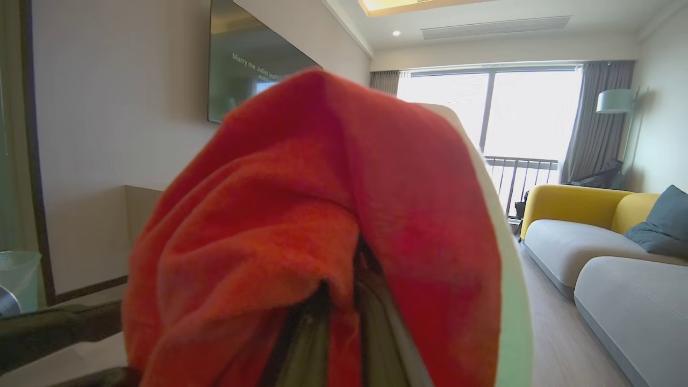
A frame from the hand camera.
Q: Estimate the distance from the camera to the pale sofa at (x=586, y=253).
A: 1.30 m.
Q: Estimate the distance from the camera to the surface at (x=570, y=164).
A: 2.72 m.
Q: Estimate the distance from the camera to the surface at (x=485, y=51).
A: 3.03 m.
